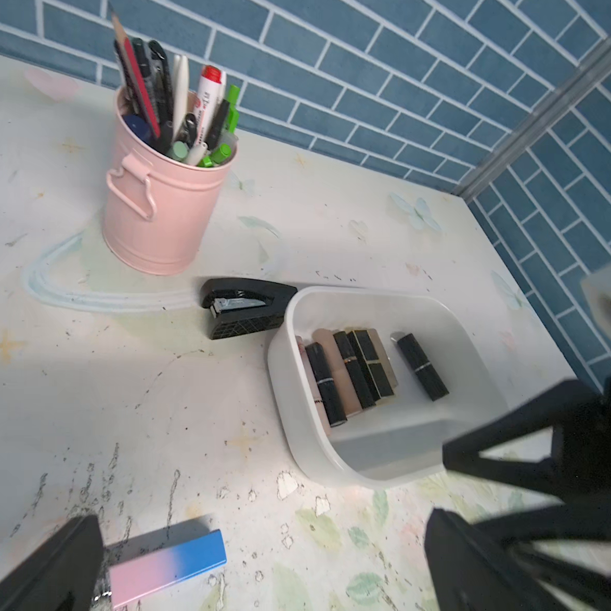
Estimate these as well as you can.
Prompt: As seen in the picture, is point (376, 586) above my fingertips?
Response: no

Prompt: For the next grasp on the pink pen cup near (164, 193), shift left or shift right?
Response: left

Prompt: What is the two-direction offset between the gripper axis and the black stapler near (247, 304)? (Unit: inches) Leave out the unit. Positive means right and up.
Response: (-0.5, -1.9)

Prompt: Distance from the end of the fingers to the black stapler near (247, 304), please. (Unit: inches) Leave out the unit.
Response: 9.6

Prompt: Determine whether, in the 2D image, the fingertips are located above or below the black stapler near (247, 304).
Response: below

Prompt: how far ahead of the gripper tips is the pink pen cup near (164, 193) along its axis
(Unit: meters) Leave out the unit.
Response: 0.205

